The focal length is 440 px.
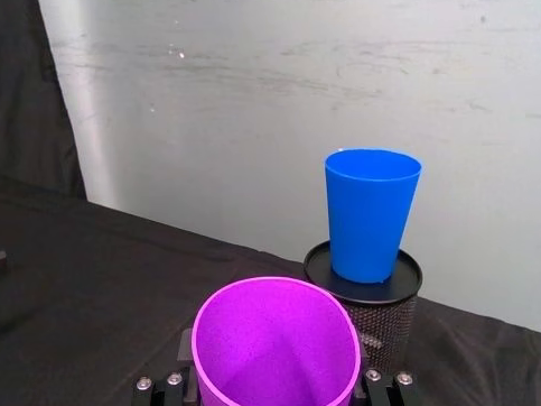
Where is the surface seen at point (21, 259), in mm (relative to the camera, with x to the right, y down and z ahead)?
(-296, 68, 504)

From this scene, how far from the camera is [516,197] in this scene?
0.669 m

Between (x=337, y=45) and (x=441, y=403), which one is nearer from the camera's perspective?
(x=441, y=403)

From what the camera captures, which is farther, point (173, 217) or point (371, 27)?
point (173, 217)

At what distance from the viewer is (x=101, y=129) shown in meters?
1.001

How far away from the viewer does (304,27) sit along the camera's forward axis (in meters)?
0.705

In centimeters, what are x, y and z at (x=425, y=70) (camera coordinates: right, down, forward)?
(22.4, -19.3, 65.5)

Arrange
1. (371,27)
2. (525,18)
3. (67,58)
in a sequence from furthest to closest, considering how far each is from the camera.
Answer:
(67,58), (371,27), (525,18)

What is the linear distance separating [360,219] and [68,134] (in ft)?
2.656

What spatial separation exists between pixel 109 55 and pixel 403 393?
930 millimetres

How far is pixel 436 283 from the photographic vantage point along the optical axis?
2.560 feet

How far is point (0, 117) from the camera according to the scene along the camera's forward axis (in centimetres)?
82.1

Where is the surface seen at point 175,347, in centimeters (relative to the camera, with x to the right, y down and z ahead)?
(-8.4, 12.7, 38.5)

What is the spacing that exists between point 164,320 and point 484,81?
52.9cm

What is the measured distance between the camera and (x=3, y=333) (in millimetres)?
392

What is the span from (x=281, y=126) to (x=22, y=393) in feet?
1.908

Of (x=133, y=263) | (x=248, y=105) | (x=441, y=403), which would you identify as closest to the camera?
(x=441, y=403)

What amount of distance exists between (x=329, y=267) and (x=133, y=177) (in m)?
0.782

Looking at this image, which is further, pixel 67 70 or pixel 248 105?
pixel 67 70

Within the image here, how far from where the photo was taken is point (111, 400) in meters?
0.332

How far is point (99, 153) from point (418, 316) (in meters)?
0.848

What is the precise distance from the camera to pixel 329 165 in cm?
31.0

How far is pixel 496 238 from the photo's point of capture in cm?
70.4
